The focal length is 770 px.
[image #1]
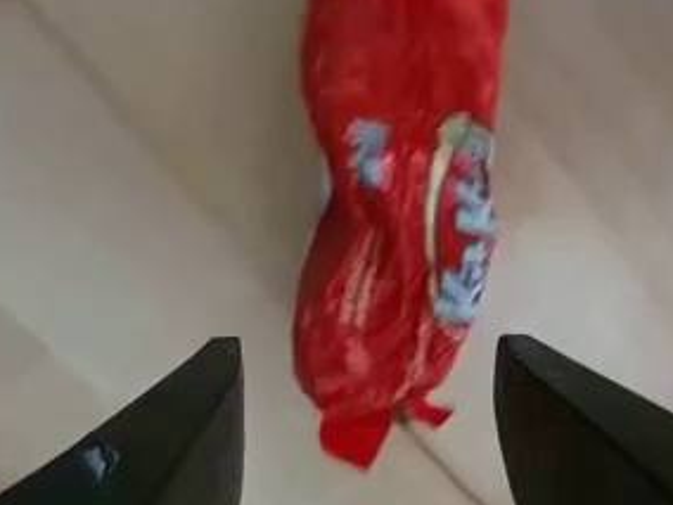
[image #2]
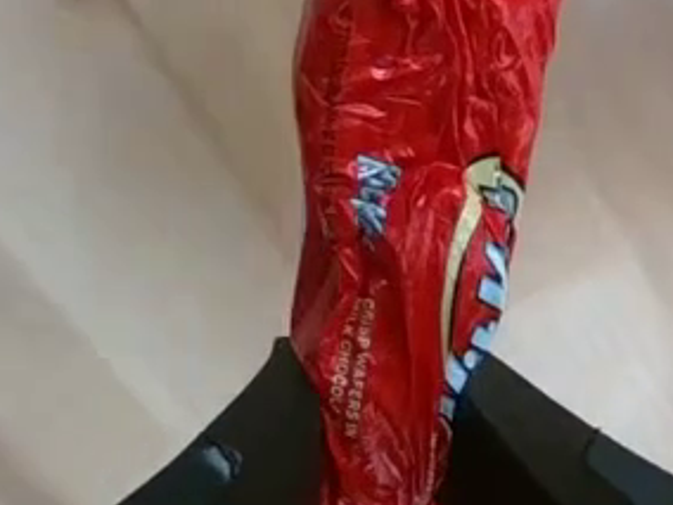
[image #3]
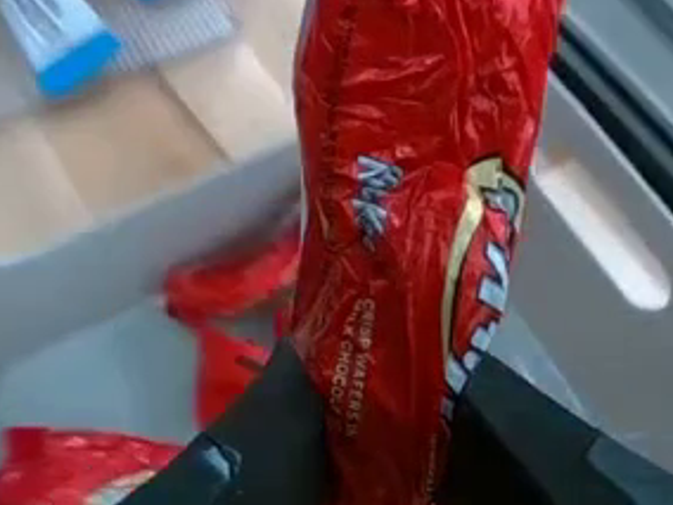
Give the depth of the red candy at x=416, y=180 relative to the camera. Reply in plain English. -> I'd say 7.7 cm.
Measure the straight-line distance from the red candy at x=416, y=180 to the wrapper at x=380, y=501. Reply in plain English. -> I get 3.5 cm.
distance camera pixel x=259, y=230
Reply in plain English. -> It's 24.6 cm away.
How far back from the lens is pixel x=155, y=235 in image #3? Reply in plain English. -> That's 22.0 cm.
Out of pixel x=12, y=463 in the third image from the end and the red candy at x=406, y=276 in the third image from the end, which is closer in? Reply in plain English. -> The nearer one is the red candy at x=406, y=276 in the third image from the end.
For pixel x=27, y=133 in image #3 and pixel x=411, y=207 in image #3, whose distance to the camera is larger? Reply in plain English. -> Pixel x=27, y=133 in image #3 is further away.
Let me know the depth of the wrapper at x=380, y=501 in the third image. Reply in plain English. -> 8.4 cm.
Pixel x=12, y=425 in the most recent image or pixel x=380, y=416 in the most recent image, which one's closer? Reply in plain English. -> The closer one is pixel x=380, y=416 in the most recent image.
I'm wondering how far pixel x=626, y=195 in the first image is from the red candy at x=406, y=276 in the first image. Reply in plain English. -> 4.2 cm
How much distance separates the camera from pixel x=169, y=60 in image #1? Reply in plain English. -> Somewhere near 11.7 cm.
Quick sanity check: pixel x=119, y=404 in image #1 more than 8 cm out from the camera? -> yes
